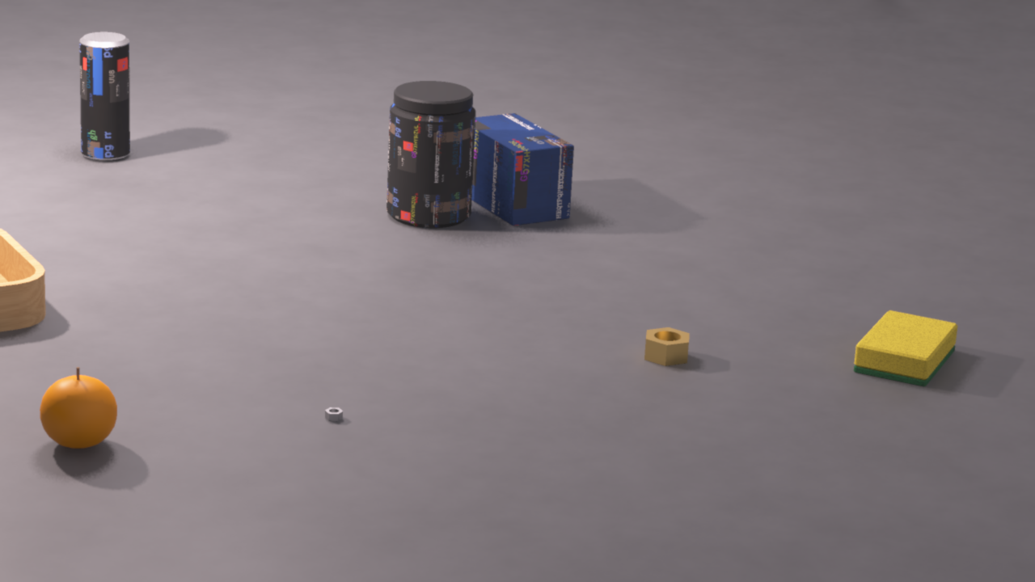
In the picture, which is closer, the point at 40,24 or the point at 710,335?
the point at 710,335

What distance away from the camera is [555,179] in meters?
2.474

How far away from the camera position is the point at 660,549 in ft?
5.847

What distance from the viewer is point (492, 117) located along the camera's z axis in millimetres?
2552

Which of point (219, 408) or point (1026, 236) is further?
point (1026, 236)

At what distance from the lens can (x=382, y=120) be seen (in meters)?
2.804

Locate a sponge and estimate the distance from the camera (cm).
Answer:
(906, 348), 212.0 cm

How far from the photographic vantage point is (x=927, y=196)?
263.6cm

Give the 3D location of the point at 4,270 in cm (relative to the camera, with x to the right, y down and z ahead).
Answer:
(-48.1, -1.9, 223.9)

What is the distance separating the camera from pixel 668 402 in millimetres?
2047

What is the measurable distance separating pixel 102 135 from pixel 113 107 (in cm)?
3.3

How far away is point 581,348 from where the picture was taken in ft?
7.069

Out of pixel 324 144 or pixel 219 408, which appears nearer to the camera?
pixel 219 408

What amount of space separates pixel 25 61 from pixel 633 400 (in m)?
1.223

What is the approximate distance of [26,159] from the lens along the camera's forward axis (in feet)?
8.514

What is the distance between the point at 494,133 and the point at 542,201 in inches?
3.55

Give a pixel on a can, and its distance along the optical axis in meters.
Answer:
[104, 96], 2.571 meters

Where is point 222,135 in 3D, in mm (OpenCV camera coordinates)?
(-335, -177, 2716)

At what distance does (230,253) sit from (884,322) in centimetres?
64.3
